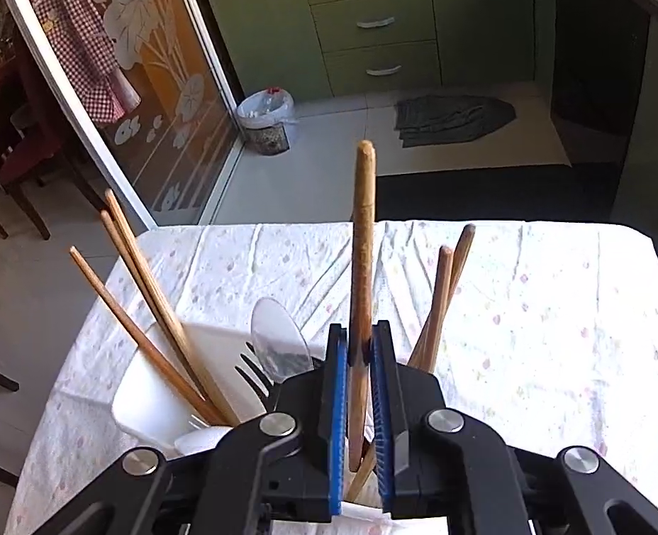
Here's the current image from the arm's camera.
**Question:** If you measured from the camera, would the spot at (48,490) or the spot at (91,218) be closer?
**Answer:** The spot at (48,490).

**Question:** The spot at (522,69) — depth? Answer in mm.
**Answer:** Approximately 1561 mm.

**Question:** quick check: the spot at (194,206) or the spot at (651,369) closer to cam?
**Answer:** The spot at (651,369).

**Question:** What's the range from the camera to the spot at (237,436)? Answer in mm.
**Answer:** Approximately 80 mm.

**Question:** Please report the distance between the lens and the spot at (558,352). Answer in mm.
**Answer:** Approximately 303 mm.

**Question:** Find the distance between the spot at (237,436) and the spot at (48,490). Answer in mm.
**Answer:** Approximately 399 mm.

